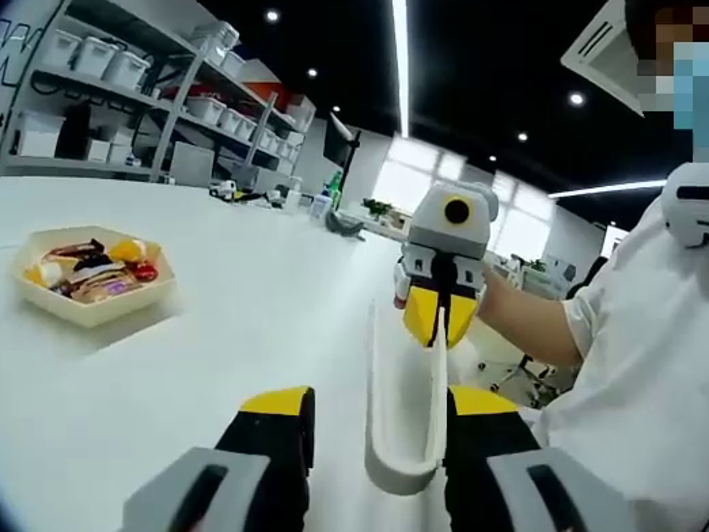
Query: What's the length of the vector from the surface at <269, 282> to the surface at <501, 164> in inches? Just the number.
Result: 227.8
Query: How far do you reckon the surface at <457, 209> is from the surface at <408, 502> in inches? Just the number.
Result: 9.6
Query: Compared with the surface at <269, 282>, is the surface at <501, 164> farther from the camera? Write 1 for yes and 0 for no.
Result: 1
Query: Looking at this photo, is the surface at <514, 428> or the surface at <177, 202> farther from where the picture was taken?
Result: surface at <177, 202>
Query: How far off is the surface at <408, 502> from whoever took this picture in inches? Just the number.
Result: 5.1
